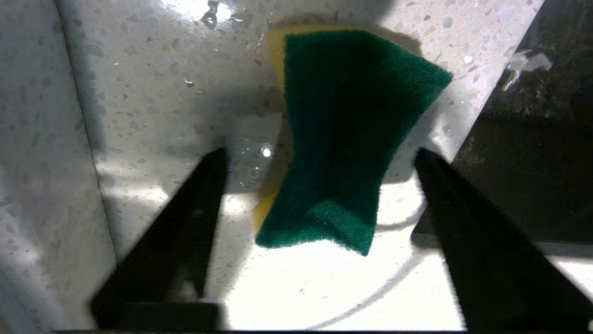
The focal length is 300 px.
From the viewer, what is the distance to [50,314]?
99 mm

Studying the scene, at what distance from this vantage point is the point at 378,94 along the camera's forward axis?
95mm

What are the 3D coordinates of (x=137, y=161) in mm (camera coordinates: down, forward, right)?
(-3, 111, -60)

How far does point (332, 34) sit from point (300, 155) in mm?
39

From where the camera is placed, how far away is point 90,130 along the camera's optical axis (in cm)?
10.2

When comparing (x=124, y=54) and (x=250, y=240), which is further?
(x=250, y=240)

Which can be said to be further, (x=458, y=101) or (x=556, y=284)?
(x=458, y=101)

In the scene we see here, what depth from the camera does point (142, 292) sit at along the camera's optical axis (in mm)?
64

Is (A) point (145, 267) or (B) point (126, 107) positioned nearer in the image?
(A) point (145, 267)

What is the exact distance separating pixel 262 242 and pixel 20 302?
0.269ft

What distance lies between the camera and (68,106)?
9.2cm

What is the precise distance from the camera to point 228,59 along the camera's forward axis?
9.6 centimetres

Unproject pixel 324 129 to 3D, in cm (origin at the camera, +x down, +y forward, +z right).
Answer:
(-1.4, 10.3, 0.8)

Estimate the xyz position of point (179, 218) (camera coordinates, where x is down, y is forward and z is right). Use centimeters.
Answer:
(1.3, 8.4, -3.4)

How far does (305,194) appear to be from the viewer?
4.62 inches

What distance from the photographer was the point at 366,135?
0.103m

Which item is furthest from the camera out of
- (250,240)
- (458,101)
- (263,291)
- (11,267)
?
(263,291)

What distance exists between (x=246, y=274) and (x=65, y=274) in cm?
8.0

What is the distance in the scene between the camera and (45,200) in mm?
87

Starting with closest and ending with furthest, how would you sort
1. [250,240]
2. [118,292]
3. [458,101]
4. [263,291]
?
[118,292] → [458,101] → [250,240] → [263,291]

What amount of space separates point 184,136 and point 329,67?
0.057 metres

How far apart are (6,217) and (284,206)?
0.081 metres

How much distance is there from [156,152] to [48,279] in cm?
5.1
